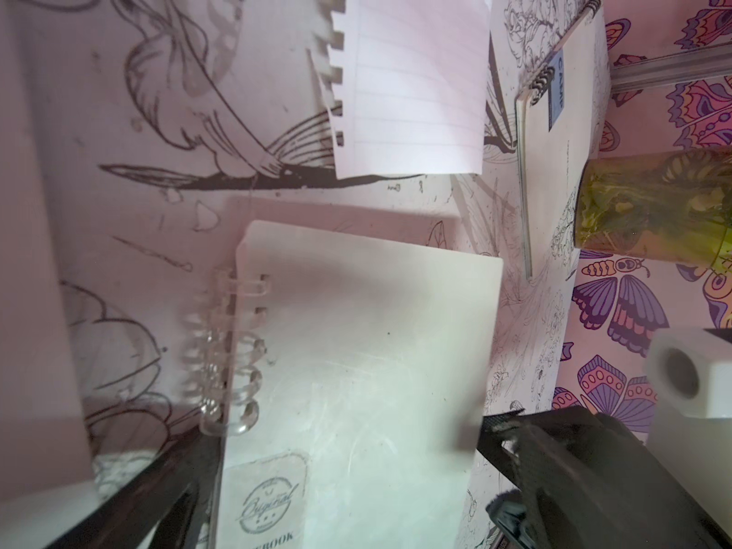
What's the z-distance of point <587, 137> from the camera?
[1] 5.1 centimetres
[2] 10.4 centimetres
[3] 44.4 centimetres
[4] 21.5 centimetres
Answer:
3
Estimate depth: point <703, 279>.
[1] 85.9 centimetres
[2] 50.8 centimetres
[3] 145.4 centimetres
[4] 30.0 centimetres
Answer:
2
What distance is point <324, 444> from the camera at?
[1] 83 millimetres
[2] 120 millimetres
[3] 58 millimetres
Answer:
2
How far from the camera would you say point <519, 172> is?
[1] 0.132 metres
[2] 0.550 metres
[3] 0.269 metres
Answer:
3
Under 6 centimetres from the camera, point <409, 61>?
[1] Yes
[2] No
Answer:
2
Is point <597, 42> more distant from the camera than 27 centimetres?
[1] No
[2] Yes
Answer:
2
